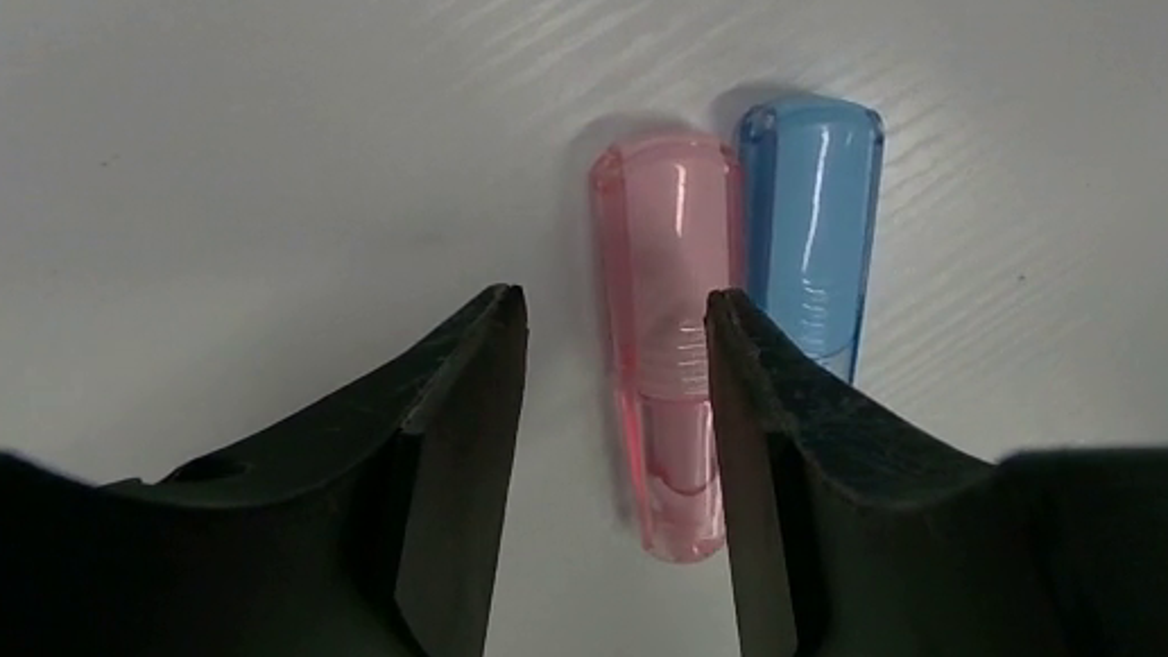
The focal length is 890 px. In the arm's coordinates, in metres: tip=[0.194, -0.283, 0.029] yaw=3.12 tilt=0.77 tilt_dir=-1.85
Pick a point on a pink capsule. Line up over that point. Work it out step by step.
Pink capsule: at (675, 331)
Going straight down, the gripper lands at: (595, 283)
Offset right in the image ≈ 0.014 m
Offset up in the image ≈ -0.010 m
Image right, in the arm's axes = (cos(yaw), sin(yaw)) = (cos(3.12), sin(3.12)) = (-1.000, 0.022)
Image up, in the arm's axes = (-sin(yaw), cos(yaw)) = (-0.022, -1.000)
Move = offset right × image right + offset up × image up = 0.014 × (-1.000, 0.022) + (-0.010) × (-0.022, -1.000) = (-0.014, 0.010) m
New position = tip + move = (0.194, -0.283) + (-0.014, 0.010) = (0.180, -0.273) m
Length of the move = √((-0.014)² + 0.010²) = 0.017 m
Already lined up (within 0.02 m)? 0.017 < 0.02, so yes
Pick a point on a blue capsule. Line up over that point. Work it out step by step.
Blue capsule: at (816, 229)
Going straight down, the gripper lands at: (595, 283)
Offset right in the image ≈ 0.040 m
Offset up in the image ≈ 0.009 m
Image right, in the arm's axes = (cos(yaw), sin(yaw)) = (cos(3.12), sin(3.12)) = (-1.000, 0.022)
Image up, in the arm's axes = (-sin(yaw), cos(yaw)) = (-0.022, -1.000)
Move = offset right × image right + offset up × image up = 0.040 × (-1.000, 0.022) + 0.009 × (-0.022, -1.000) = (-0.040, -0.008) m
New position = tip + move = (0.194, -0.283) + (-0.040, -0.008) = (0.154, -0.291) m
Length of the move = √((-0.040)² + (-0.008)²) = 0.041 m
Already lined up (within 0.02 m)? 0.041 ≥ 0.02, so no
